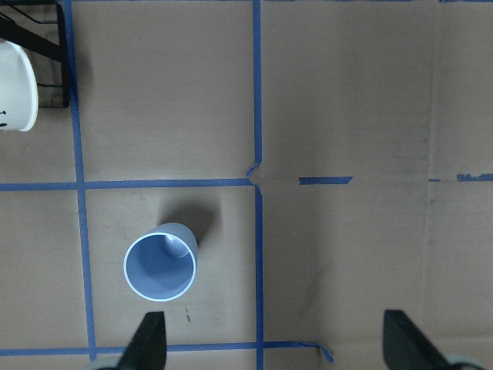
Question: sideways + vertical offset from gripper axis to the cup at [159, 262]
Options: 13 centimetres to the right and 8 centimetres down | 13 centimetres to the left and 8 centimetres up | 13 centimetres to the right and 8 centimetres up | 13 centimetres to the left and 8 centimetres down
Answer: 13 centimetres to the left and 8 centimetres down

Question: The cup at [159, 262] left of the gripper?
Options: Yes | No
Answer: Yes

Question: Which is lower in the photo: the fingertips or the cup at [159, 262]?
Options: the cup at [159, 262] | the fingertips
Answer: the fingertips

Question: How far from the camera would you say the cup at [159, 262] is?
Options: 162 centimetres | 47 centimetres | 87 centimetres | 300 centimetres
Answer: 47 centimetres

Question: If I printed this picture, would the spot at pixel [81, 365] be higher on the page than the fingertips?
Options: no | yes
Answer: no

